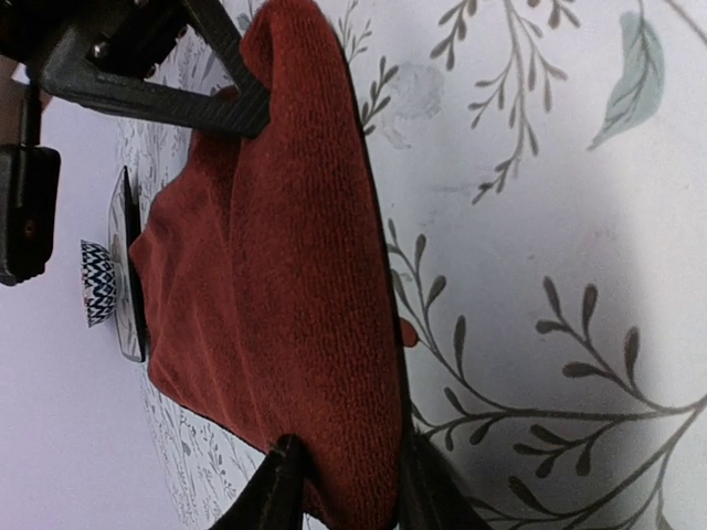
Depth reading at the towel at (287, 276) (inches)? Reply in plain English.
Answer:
The camera is 3.6 inches from the towel at (287, 276).
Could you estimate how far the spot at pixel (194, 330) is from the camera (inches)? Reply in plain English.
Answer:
Somewhere near 7.3 inches.
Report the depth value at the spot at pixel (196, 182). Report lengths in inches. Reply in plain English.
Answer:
Maybe 6.0 inches.
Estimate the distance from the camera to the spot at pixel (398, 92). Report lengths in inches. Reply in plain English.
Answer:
Estimated at 3.5 inches.
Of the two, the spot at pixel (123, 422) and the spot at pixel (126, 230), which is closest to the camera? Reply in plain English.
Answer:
The closer one is the spot at pixel (126, 230).
